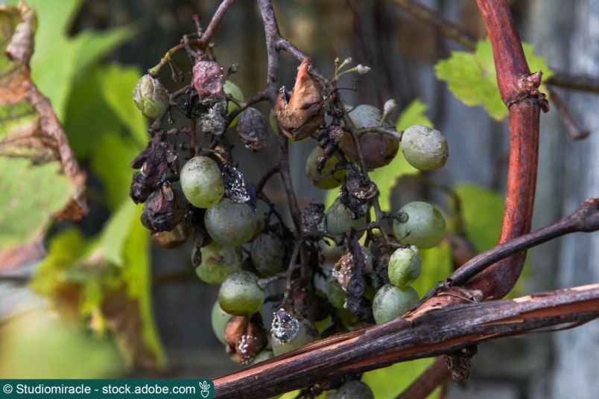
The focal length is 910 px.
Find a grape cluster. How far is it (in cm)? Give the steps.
Location: (261, 228)
Edge pixels: (138, 85), (404, 311)
Apparent size = √((404 - 138)² + (311 - 85)²) = 349 px
Real size ≈ 8.5 cm
Distance = focal length · real size / apparent size = 910 · 8.5 / 349 = 22.2 cm
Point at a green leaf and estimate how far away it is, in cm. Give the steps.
Location: (481, 77)
Edge pixels: (438, 78), (551, 72)
Apparent size = √((551 - 438)² + (78 - 72)²) = 113 px
Real size ≈ 3.9 cm
Distance = focal length · real size / apparent size = 910 · 3.9 / 113 = 31.4 cm
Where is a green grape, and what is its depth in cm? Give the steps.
Location: (370, 140)
Edge pixels: (357, 106), (381, 165)
Apparent size = √((381 - 357)² + (165 - 106)²) = 64 px
Real size ≈ 1.6 cm
Distance = focal length · real size / apparent size = 910 · 1.6 / 64 = 22.8 cm
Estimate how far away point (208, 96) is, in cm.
21.0
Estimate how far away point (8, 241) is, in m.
0.34
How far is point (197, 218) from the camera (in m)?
0.23
